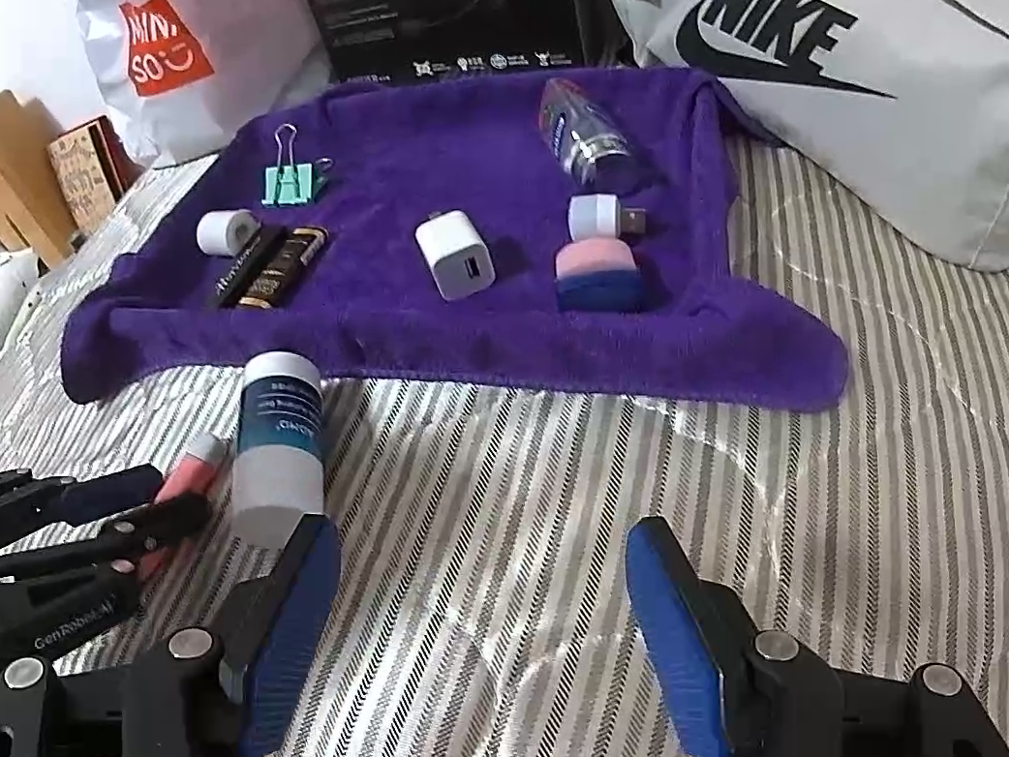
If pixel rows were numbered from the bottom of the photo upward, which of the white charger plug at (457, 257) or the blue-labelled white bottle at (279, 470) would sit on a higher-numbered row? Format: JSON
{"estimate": "the white charger plug"}

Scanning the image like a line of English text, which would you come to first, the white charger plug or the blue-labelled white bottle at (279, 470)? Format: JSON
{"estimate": "the blue-labelled white bottle"}

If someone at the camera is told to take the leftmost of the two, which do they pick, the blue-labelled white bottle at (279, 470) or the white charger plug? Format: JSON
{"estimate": "the blue-labelled white bottle"}

